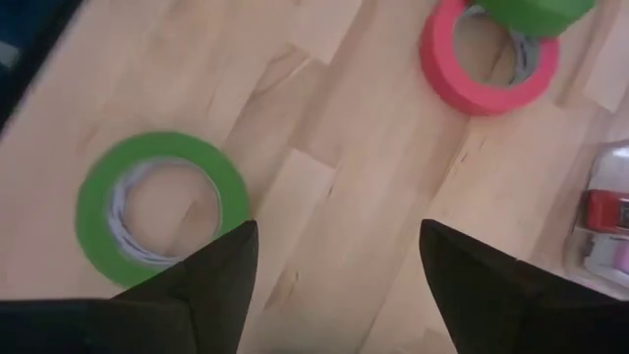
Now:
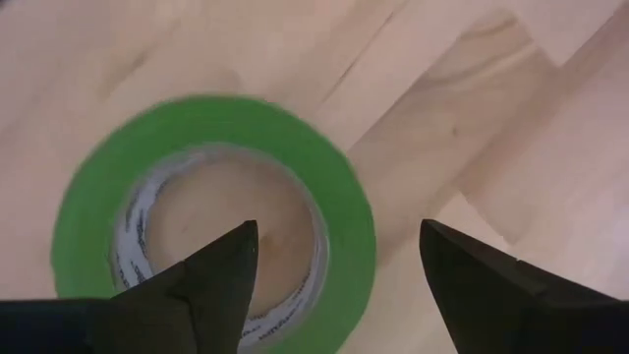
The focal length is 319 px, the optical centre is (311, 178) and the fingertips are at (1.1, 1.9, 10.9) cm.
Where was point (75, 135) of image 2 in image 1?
[69, 179]
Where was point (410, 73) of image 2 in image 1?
[246, 90]
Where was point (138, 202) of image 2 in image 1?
[114, 203]
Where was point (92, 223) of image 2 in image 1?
[94, 217]
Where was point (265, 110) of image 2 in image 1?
[173, 135]
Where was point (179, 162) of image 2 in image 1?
[132, 176]
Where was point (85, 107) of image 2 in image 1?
[71, 162]
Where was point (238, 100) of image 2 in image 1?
[155, 133]
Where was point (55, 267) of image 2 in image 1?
[82, 245]
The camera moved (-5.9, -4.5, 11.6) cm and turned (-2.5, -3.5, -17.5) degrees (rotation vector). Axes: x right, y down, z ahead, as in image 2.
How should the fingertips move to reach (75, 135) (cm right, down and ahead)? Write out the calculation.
In image 1: (69, 179)
Lens distortion: small
Without the rotation = (69, 179) rotated by (2.5, 3.5, 17.5) degrees = (109, 98)
Parallax in y = 98 - 135 = -37 px
Pixels from centre = 98 - 178 = -80 px
Depth = (focal length * move down - pixels from centre * move ahead) / parallax = (319 * (-4.5) - (-80) * 11.6) / (-37) = (-1435.5 - (-928)) / (-37) = -507.5 / (-37) = 13.7 cm
Right of the camera: about -10.3 cm
Down from the camera: about -1.9 cm
From the fingertips = (right, down, depth) - fingertips = (-10.3, -1.9, 13.7) - (1.1, 1.9, 10.9) = (-11.4, -3.8, 2.8) cm
If I closed now, would that point be between the fingertips? no
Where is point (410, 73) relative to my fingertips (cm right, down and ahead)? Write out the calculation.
In image 1: (246, 90)
Lens distortion: small
Without the rotation = (246, 90) rotated by (2.5, 3.5, 17.5) degrees = (297, 63)
Parallax in x = 297 - 410 = -113 px
Pixels from centre = 297 - 311 = -14 px
Depth = (focal length * move right - pixels from centre * move ahead) / parallax = (319 * (-5.9) - (-14) * 11.6) / (-113) = (-1882.1 - (-162.4)) / (-113) = -1719.7 / (-113) = 15.2 cm
Right of the camera = (x - centre x) * depth / focal length = (410 - 311) * 15.2 / 319 = 4.7 cm
Down from the camera = (y - centre y) * depth / focal length = (73 - 178) * 15.2 / 319 = -5.0 cm
From the fingertips = (right, down, depth) - fingertips = (4.7, -5.0, 15.2) - (1.1, 1.9, 10.9) = (3.6, -6.9, 4.3) cm
If I closed now, would that point be between the fingertips? no
